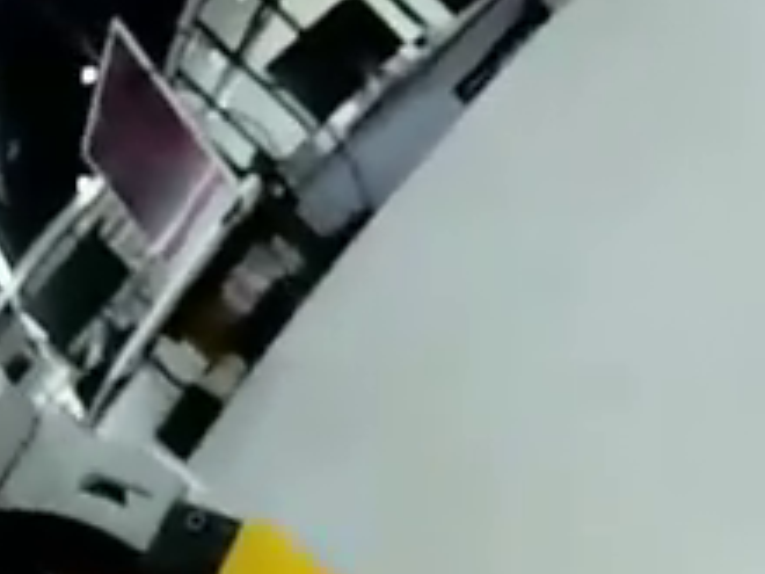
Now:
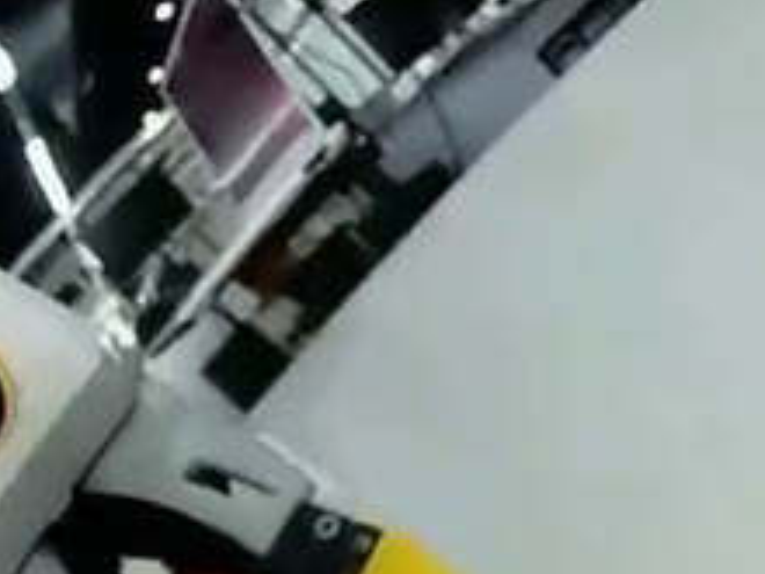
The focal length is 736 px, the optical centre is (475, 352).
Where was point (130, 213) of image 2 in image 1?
[69, 281]
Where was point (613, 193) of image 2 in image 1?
[510, 214]
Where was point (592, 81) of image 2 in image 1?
[502, 100]
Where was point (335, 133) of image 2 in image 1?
[249, 184]
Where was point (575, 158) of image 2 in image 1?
[478, 186]
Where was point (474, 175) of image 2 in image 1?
[391, 205]
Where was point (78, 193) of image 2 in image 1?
[18, 263]
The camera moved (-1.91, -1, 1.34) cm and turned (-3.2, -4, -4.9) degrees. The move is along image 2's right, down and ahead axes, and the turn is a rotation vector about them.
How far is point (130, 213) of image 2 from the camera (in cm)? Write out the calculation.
Same point in image 1: (69, 281)
Lens distortion: too large to triangulate
Depth: about 331.1 cm
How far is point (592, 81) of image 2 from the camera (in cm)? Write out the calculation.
Same point in image 1: (502, 100)
Lens distortion: too large to triangulate
Depth: about 63.2 cm
